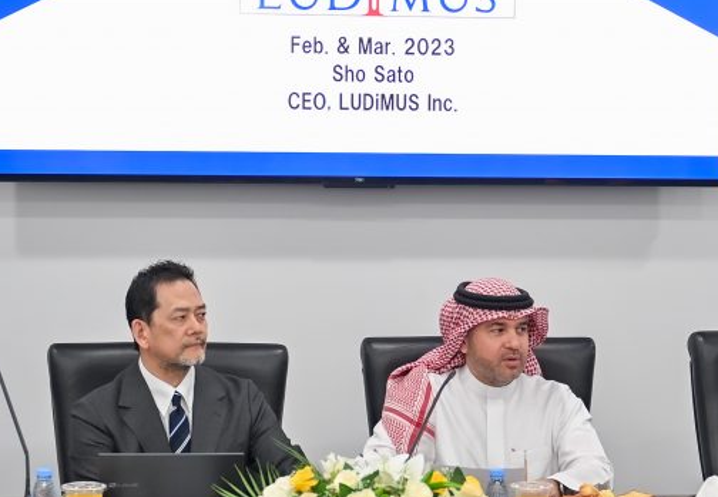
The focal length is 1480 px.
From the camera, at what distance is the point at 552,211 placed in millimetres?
4228

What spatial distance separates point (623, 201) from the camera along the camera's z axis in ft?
13.9

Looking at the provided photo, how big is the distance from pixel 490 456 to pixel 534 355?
0.28 meters

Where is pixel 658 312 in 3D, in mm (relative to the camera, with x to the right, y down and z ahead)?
(870, 186, 4281)

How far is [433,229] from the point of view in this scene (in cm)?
423

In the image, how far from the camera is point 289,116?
409cm

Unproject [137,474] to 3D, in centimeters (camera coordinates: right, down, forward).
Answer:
(-39, 40, 263)

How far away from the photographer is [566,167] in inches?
163

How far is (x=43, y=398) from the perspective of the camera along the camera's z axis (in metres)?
4.21

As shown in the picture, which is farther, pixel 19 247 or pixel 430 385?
pixel 19 247

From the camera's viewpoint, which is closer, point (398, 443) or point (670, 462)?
point (398, 443)

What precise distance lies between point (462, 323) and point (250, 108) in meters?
1.09

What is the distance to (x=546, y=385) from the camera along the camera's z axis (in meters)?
3.43

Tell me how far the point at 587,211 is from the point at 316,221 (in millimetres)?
776

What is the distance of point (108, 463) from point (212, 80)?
168 centimetres

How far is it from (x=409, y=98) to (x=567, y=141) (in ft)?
1.51

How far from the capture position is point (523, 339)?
332cm

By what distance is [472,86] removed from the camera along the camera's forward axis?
4.13 metres

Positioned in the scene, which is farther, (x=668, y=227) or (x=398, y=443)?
(x=668, y=227)

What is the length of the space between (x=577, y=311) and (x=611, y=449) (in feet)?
1.38

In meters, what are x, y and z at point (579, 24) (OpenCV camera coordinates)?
(0.62, -0.63, 4.12)
